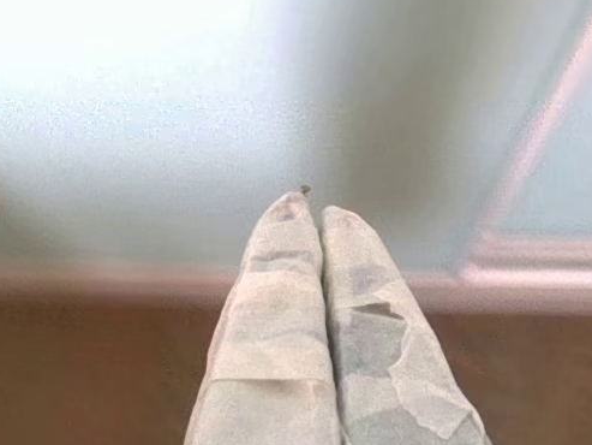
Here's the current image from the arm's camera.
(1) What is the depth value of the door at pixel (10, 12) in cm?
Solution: 41.9 centimetres
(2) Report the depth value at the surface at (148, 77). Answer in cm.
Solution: 48.0 centimetres
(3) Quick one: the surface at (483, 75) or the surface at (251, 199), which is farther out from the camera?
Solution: the surface at (251, 199)
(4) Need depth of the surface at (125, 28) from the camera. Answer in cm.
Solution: 43.2 centimetres
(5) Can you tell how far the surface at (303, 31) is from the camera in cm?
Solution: 43.3 centimetres
